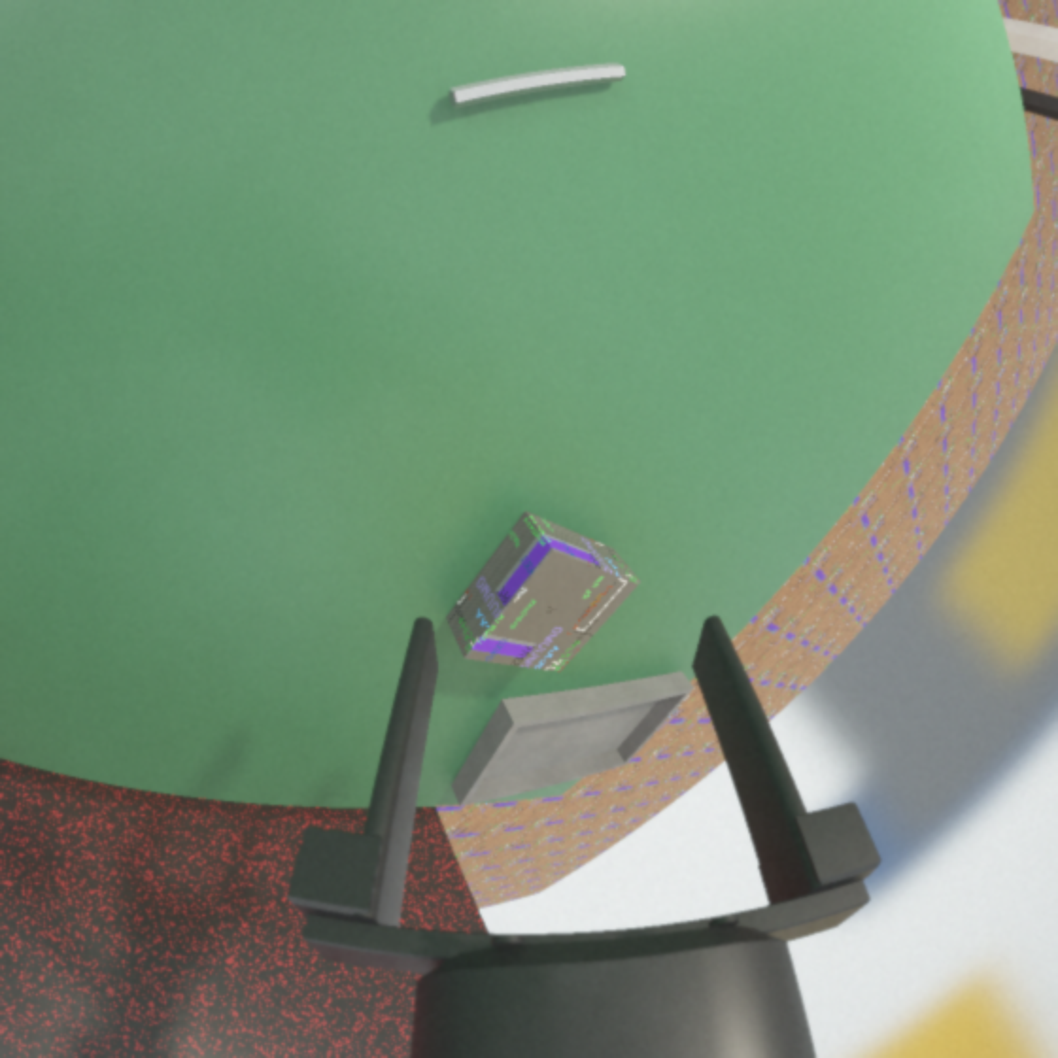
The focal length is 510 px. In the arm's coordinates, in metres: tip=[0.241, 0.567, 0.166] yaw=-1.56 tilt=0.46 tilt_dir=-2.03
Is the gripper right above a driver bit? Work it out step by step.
Driver bit: pixel (533, 84)
Where the gripper would land: (459, 471)
Gap right in the picture ~ 0.030 m
Gap up in the picture ~ 0.157 m
Picture right, in the arm's axes = (cos(yaw), sin(yaw)) = (cos(-1.56), sin(-1.56)) = (0.011, -1.000)
Picture up, in the arm's axes = (-sin(yaw), cos(yaw)) = (1.000, 0.011)
Move = gap right * picture right + gap up * picture up = 0.030 * (0.011, -1.000) + 0.157 * (1.000, 0.011) = (0.157, -0.028) m
Goal = tip + move = (0.241, 0.567) + (0.157, -0.028) = (0.398, 0.539) m
Distance to move = sqrt(0.157**2 + (-0.028)**2) = 0.159 m
Lined up (within 0.02 m)? 0.159 >= 0.02, so no
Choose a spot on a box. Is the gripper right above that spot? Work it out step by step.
Box: pixel (539, 597)
Where the gripper would land: (459, 471)
Gap right in the picture ~ 0.026 m
Gap up in the picture ~ -0.061 m
Picture right, in the arm's axes = (cos(yaw), sin(yaw)) = (cos(-1.56), sin(-1.56)) = (0.011, -1.000)
Picture up, in the arm's axes = (-sin(yaw), cos(yaw)) = (1.000, 0.011)
Move = gap right * picture right + gap up * picture up = 0.026 * (0.011, -1.000) + (-0.061) * (1.000, 0.011) = (-0.061, -0.027) m
Goal = tip + move = (0.241, 0.567) + (-0.061, -0.027) = (0.180, 0.540) m
Distance to move = sqrt((-0.061)**2 + (-0.027)**2) = 0.067 m
Lined up (within 0.02 m)? 0.067 >= 0.02, so no
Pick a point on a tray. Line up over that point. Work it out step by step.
Tray: pixel (565, 739)
Where the gripper would land: (459, 471)
Gap right in the picture ~ 0.074 m
Gap up in the picture ~ -0.306 m
Picture right, in the arm's axes = (cos(yaw), sin(yaw)) = (cos(-1.56), sin(-1.56)) = (0.011, -1.000)
Picture up, in the arm's axes = (-sin(yaw), cos(yaw)) = (1.000, 0.011)
Move = gap right * picture right + gap up * picture up = 0.074 * (0.011, -1.000) + (-0.306) * (1.000, 0.011) = (-0.305, -0.077) m
Goal = tip + move = (0.241, 0.567) + (-0.305, -0.077) = (-0.064, 0.490) m
Distance to move = sqrt((-0.305)**2 + (-0.077)**2) = 0.315 m
Lined up before moving (within 0.02 m)? 0.315 >= 0.02, so no
